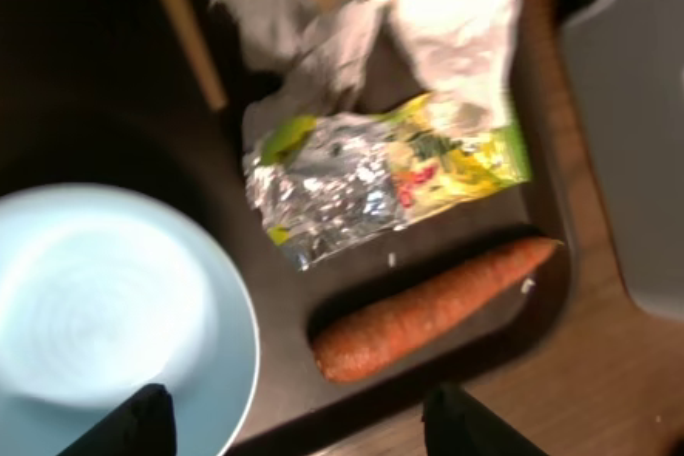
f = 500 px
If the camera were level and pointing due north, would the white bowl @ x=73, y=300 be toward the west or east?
west

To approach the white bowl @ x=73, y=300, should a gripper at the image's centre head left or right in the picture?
left

